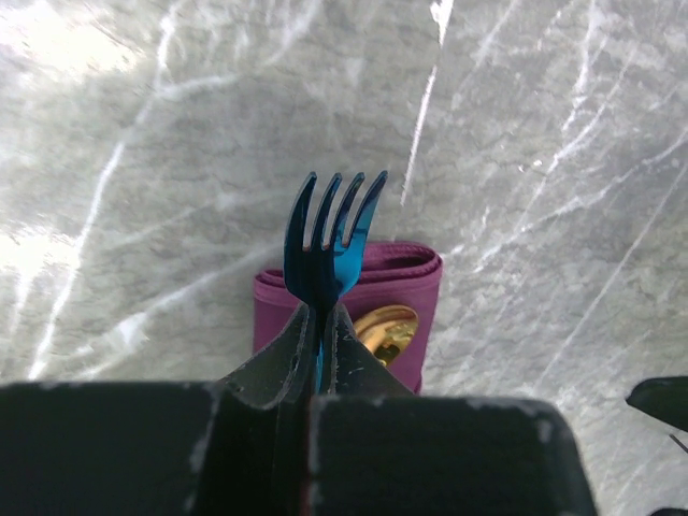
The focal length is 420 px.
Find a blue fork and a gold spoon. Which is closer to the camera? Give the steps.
Blue fork: at (320, 269), depth ~ 12.4 cm
Gold spoon: at (385, 330), depth ~ 18.9 cm
Depths: 12.4 < 18.9
Answer: blue fork
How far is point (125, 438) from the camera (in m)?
0.031
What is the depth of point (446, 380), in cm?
25.5
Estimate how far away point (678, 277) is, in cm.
31.9
